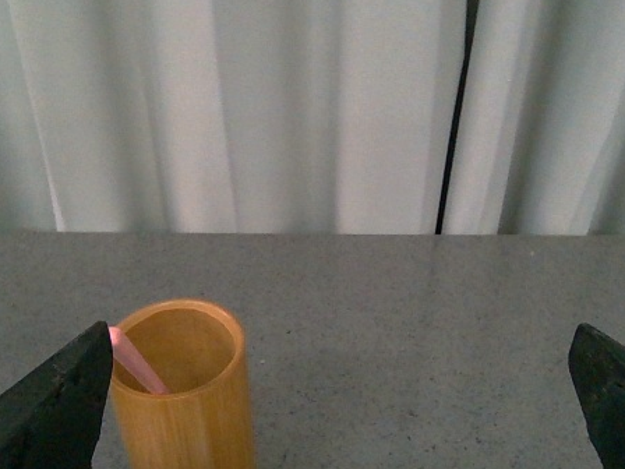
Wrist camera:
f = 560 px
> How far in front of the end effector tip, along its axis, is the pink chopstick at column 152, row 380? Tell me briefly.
11.0 cm or so.
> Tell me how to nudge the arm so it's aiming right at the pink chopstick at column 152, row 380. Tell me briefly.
Translate 7.1 cm to the left and 12.8 cm down.
